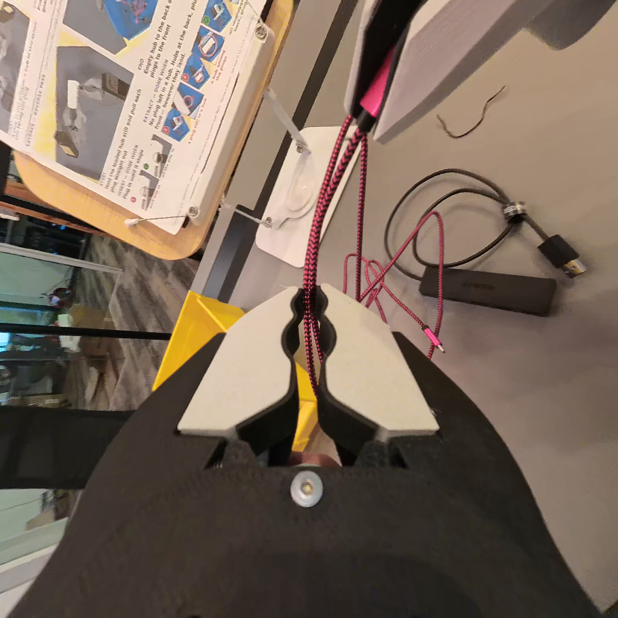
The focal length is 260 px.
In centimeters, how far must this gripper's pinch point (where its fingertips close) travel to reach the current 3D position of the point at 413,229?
22.8

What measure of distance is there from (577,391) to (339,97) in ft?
1.613

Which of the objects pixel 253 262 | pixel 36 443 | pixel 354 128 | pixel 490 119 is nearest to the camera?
pixel 490 119

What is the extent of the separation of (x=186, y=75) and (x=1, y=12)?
8.75 inches

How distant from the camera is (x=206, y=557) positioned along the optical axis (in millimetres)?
41

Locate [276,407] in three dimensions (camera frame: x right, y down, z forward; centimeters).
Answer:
(-0.8, 2.6, 6.8)

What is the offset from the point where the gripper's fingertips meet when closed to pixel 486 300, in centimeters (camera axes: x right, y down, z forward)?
(16.8, 0.2, 10.2)

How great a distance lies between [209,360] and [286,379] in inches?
1.04

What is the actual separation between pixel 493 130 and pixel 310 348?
12.27 inches

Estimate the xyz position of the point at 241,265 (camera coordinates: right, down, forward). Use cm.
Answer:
(-13.9, -9.1, 53.8)

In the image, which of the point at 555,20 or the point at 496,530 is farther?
the point at 555,20

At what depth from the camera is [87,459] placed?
0.999m

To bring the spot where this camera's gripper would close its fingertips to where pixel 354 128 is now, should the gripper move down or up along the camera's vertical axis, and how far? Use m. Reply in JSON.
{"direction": "up", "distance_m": 0.261}

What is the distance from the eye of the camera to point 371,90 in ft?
0.291

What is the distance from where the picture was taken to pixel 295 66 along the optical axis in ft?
1.677

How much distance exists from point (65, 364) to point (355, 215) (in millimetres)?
5914

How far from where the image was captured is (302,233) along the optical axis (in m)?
0.431

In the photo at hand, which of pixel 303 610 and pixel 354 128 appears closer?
pixel 303 610

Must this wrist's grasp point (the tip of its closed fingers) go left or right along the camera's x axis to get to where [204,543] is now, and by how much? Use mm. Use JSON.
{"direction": "left", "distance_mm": 17}

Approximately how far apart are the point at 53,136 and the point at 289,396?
42.6 cm

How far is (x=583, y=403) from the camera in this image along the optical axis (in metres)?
0.203

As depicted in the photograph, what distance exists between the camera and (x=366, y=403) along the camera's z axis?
0.226 ft

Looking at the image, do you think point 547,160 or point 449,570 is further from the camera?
point 547,160

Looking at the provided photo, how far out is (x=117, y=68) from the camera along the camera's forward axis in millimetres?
280

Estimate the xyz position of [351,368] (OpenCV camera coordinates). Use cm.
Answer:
(1.3, 1.8, 7.9)

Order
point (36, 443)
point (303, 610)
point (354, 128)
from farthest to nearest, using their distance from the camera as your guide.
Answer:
1. point (36, 443)
2. point (354, 128)
3. point (303, 610)

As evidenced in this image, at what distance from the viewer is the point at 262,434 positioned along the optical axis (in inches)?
2.68
